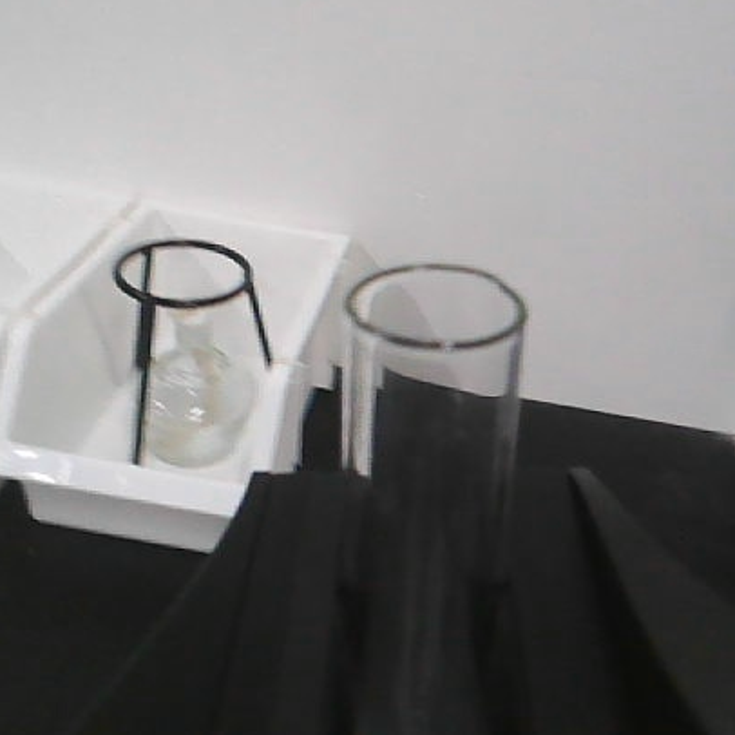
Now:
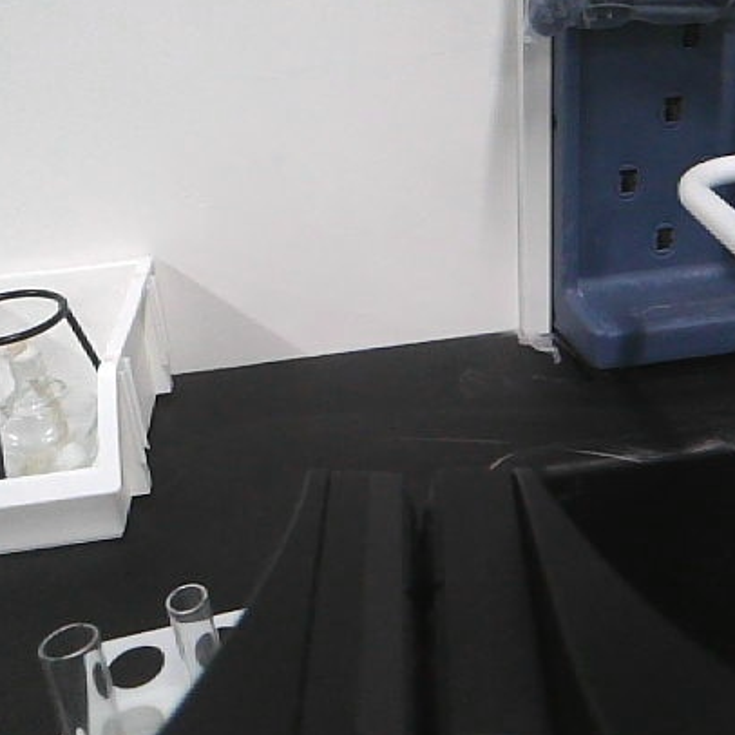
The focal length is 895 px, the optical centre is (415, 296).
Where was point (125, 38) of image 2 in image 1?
out of view
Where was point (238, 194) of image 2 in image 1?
[467, 198]
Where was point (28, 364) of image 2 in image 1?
[194, 330]
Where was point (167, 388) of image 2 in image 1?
[329, 384]
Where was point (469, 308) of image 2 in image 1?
[687, 395]
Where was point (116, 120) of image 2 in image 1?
[362, 83]
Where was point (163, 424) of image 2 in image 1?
[316, 428]
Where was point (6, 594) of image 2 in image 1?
[107, 590]
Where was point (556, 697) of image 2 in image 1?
on the gripper
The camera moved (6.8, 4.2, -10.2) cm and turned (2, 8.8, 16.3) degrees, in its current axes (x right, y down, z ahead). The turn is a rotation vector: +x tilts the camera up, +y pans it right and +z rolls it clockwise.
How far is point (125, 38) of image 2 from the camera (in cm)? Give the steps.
Same point in image 1: out of view, so can't triangulate
Depth by eye ≈ 66.5 cm
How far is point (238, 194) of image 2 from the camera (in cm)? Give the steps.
Same point in image 1: (467, 198)
Lens distortion: small
Without the rotation = (467, 198) rotated by (-2, -8.8, -16.3) degrees = (306, 238)
Shift in x = 306 − 238 = 68 px
Pixels from centre = 306 − 415 = -109 px
Depth = (focal length × move right − pixels from centre × move ahead) ÷ shift = (895 × 6.8 − (-109) × (-10.2)) ÷ 68 = (6086 − 1111.8) ÷ 68 = 4974.2 ÷ 68 = 73.1 cm
